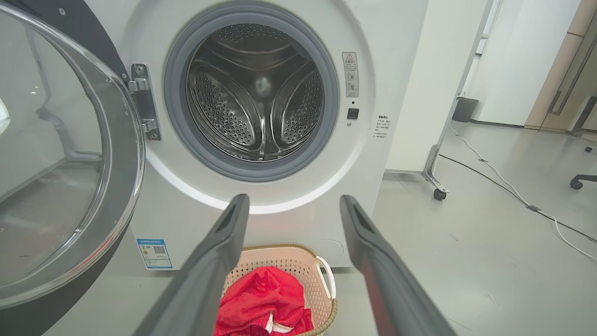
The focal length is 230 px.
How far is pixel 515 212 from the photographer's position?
1.020m

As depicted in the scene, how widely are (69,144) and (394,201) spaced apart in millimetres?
1090

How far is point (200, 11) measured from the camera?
351mm

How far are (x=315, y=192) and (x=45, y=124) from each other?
436 millimetres

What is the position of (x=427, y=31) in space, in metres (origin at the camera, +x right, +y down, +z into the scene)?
(0.527, -0.544, 0.866)

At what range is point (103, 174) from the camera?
0.311 meters

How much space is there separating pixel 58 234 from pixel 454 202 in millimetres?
1320

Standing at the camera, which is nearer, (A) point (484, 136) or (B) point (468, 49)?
(B) point (468, 49)

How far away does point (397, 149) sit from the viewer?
1.134 m

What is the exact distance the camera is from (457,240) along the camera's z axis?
84.0 centimetres

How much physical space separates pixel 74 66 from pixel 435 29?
111.6 cm

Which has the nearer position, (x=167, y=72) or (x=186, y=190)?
(x=167, y=72)

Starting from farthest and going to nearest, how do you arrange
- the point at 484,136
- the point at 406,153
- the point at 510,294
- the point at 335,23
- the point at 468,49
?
the point at 484,136 → the point at 406,153 → the point at 468,49 → the point at 510,294 → the point at 335,23

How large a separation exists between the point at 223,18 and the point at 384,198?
3.169 ft

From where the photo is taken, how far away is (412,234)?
85.7cm

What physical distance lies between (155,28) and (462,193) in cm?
139.4

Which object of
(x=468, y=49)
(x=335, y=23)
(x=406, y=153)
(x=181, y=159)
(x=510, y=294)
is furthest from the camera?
(x=406, y=153)

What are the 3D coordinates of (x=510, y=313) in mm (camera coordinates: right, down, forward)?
(587, 393, 583)

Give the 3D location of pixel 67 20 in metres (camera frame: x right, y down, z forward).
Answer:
(-0.256, -0.169, 0.235)

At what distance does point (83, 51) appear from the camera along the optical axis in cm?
22.3

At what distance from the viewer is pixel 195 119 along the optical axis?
0.469 metres

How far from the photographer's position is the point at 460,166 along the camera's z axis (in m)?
1.465

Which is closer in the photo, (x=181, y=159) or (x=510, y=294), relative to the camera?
(x=181, y=159)
